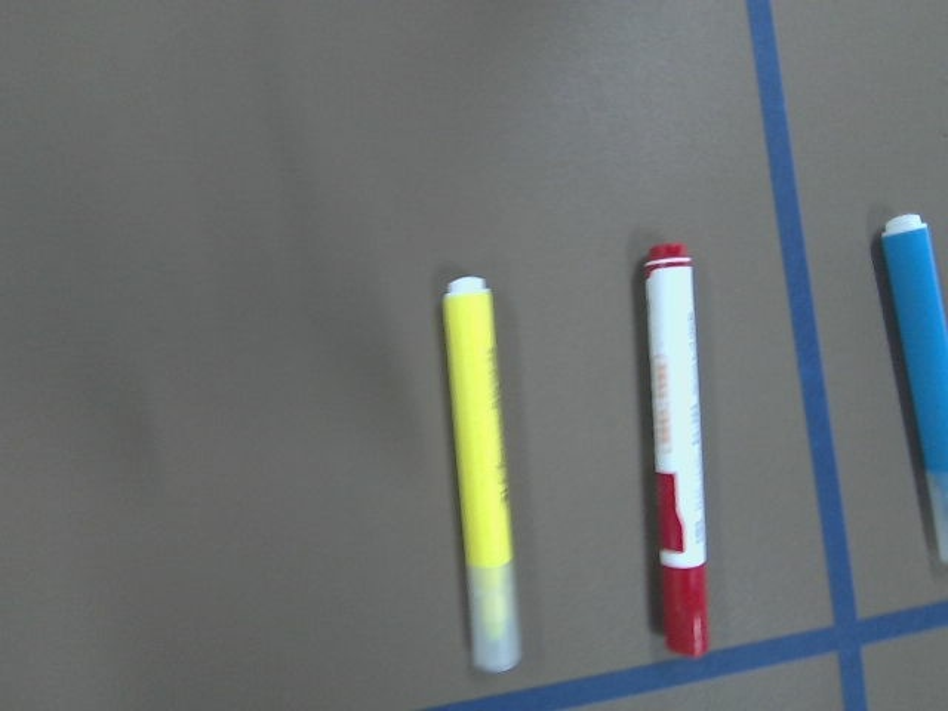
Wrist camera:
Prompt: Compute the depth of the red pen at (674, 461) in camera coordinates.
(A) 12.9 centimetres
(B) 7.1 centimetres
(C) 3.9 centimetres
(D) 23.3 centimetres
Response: (D)

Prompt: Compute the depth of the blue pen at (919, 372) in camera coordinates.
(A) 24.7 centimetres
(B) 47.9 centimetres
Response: (A)

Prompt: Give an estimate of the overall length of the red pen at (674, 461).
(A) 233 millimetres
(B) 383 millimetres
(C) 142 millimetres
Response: (C)

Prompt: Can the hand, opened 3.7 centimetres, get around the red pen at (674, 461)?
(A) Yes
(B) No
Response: (A)

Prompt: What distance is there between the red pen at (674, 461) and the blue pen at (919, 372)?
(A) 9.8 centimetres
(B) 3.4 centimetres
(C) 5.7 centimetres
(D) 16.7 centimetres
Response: (A)

